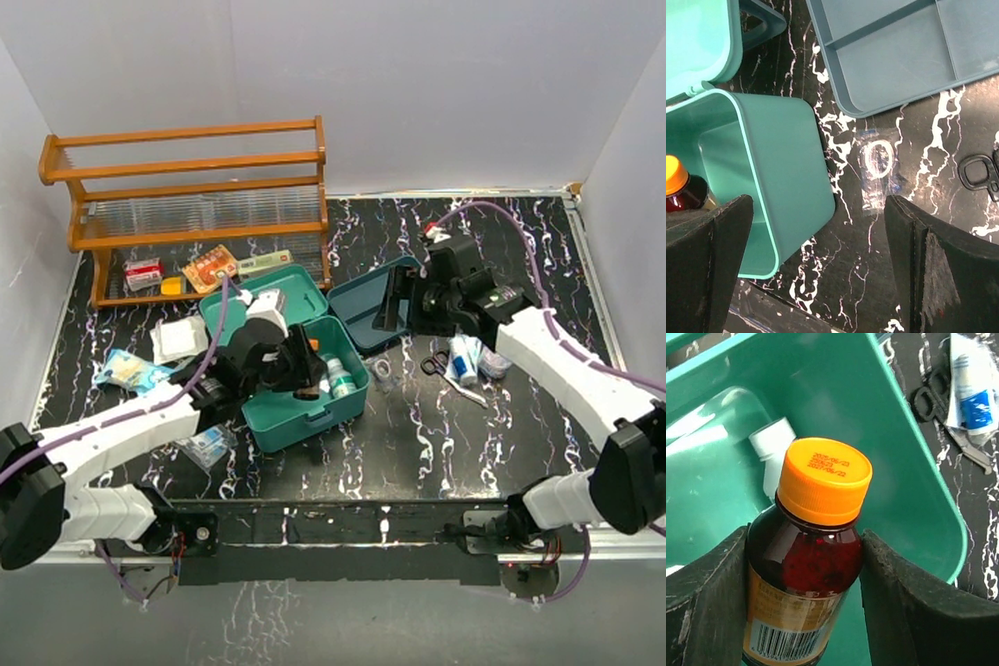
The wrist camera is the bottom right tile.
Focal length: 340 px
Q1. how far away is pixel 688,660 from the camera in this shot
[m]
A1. ~0.066 meters

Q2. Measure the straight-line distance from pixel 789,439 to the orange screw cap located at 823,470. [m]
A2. ~0.128 meters

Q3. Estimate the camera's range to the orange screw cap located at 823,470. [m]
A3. ~0.103 meters

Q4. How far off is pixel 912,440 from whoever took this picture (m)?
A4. ~0.172 meters

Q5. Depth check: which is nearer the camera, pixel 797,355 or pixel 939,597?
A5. pixel 939,597

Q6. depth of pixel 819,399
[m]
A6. ~0.200 meters

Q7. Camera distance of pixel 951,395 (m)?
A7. ~0.361 meters

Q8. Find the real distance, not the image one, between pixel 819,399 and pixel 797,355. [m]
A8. ~0.028 meters

